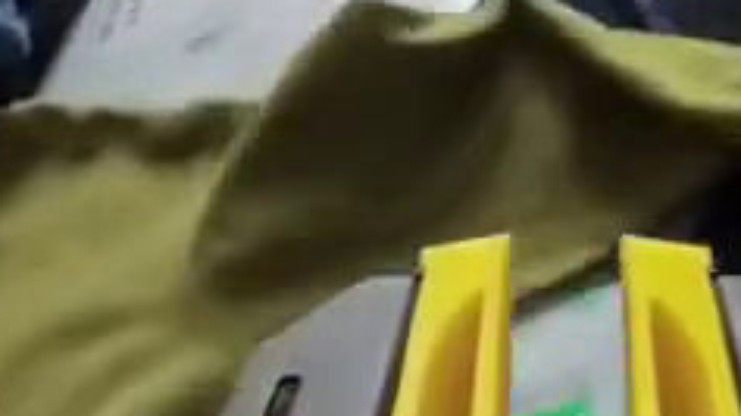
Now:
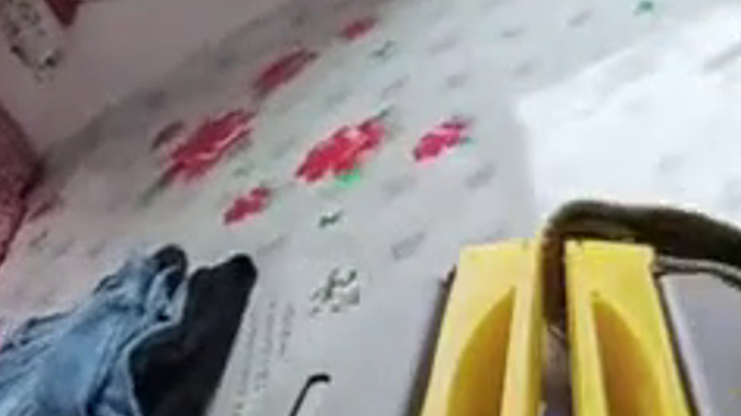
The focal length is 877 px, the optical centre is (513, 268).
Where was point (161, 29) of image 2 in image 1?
out of view
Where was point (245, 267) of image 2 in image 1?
out of view
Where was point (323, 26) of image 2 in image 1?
out of view
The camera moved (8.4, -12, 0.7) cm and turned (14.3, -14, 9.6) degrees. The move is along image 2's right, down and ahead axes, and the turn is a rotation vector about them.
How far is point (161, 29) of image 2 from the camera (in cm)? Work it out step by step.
Same point in image 1: out of view, so can't triangulate
Depth by eye ≈ 186.6 cm
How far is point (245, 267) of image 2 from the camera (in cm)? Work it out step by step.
Same point in image 1: out of view, so can't triangulate
Depth by eye ≈ 112.5 cm
